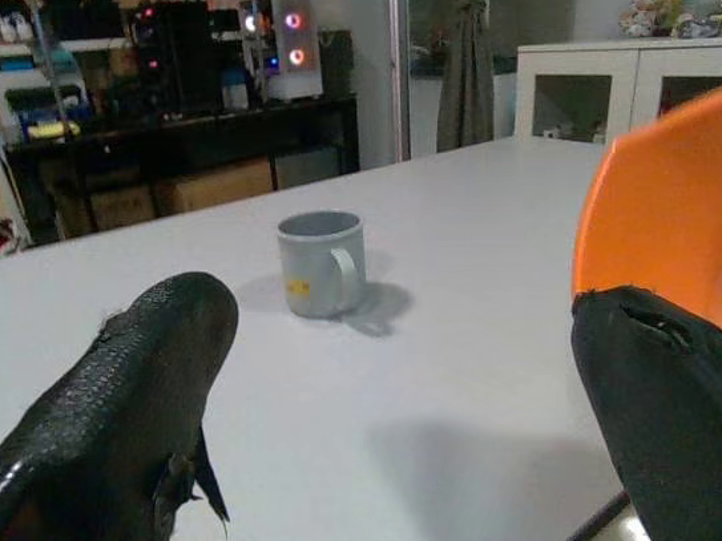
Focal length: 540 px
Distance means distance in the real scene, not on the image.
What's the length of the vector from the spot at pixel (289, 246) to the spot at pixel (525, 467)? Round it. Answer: ~26 centimeters
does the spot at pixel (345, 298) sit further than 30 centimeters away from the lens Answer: yes
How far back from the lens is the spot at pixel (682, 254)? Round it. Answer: ~23 centimeters
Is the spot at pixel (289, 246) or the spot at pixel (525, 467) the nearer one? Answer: the spot at pixel (525, 467)
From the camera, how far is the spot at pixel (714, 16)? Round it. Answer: ~122 centimeters
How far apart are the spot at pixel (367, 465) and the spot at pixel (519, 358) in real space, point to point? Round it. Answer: ~15 centimeters
